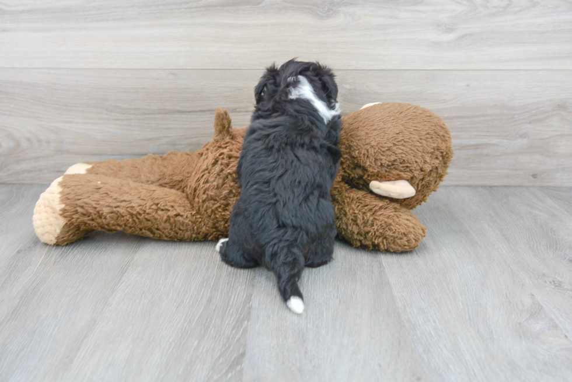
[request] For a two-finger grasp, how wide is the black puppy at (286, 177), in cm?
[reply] Roughly 11.5 cm.
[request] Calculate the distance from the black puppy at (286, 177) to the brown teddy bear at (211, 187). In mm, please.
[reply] Roughly 125 mm.
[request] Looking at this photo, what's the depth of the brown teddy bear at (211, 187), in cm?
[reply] Roughly 76.8 cm.
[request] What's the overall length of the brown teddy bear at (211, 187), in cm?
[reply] Roughly 54.5 cm.
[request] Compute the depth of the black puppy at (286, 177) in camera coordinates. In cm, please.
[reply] Roughly 69.2 cm.
